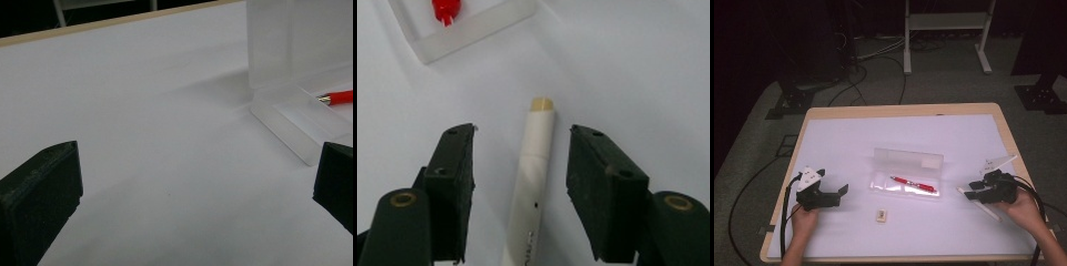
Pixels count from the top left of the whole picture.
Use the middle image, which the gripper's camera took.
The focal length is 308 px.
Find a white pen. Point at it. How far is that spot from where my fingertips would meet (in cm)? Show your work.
Where the fingertips would meet: pixel (515, 143), depth ~ 11.2 cm
White pen: pixel (528, 190), depth ~ 13.0 cm
Ahead = object depth - fingertip depth = 13.0 - 11.2 = 1.8 cm
Right of the fingertips ~ 0.7 cm
Down from the fingertips ~ 2.1 cm
Total distance = sqrt(ahead**2 + right**2 + down**2) = sqrt(1.8**2 + 0.7**2 + 2.1**2) = 2.9 cm
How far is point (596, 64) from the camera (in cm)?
15.7
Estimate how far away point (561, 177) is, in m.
0.139
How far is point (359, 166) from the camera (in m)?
0.150
